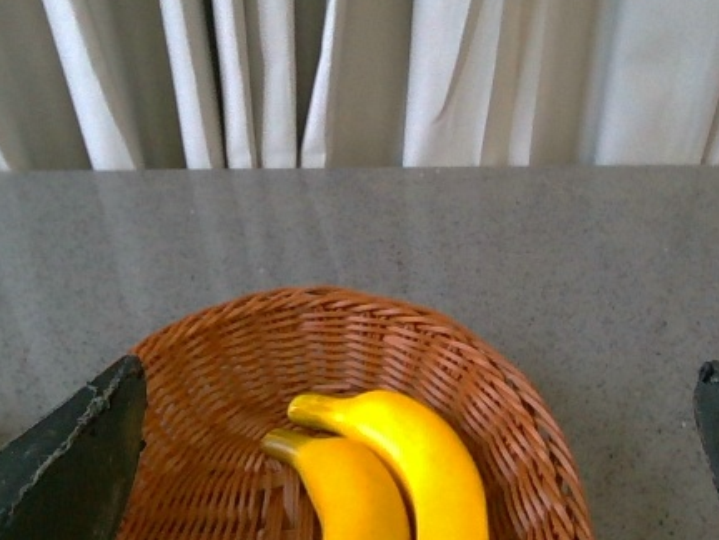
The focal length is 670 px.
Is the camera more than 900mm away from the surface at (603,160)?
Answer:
No.
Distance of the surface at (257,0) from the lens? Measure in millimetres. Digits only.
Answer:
537
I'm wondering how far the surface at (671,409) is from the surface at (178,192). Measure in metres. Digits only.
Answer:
0.441
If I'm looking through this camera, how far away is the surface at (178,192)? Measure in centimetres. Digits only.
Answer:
61.1
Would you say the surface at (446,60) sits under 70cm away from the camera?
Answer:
Yes.
